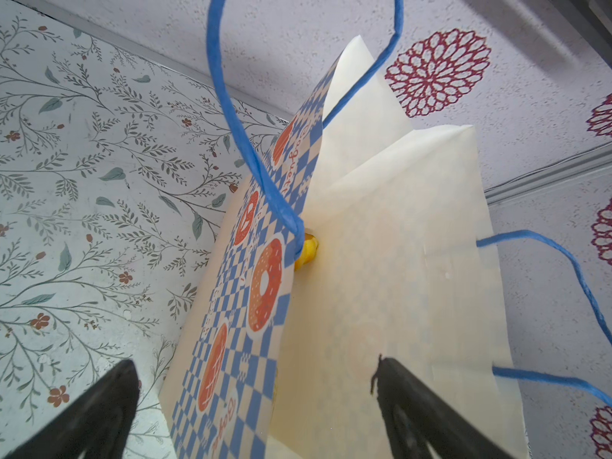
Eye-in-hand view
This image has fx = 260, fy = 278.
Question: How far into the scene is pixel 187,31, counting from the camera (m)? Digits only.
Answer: 0.397

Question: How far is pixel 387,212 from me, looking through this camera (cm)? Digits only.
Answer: 28.2

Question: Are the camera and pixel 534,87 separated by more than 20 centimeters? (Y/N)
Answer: Y

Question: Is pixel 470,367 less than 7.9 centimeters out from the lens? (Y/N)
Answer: N

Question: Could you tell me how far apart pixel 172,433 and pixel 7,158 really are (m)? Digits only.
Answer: 0.347

